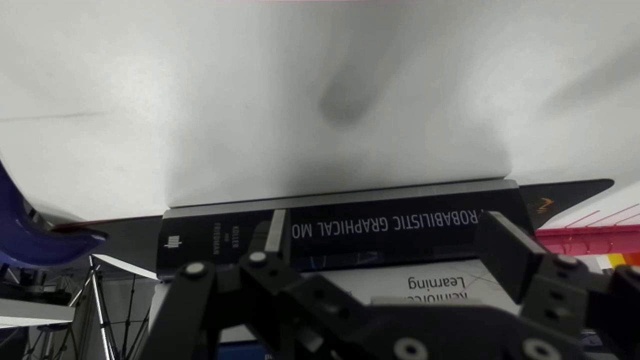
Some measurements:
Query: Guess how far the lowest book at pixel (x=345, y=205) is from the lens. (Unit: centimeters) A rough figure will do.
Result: 23 cm from the camera.
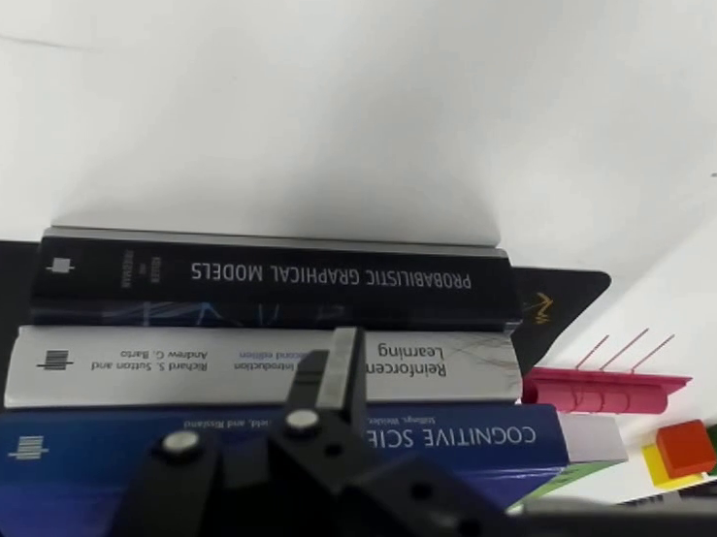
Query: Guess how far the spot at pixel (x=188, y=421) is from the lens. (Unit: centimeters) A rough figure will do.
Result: 30 cm from the camera.
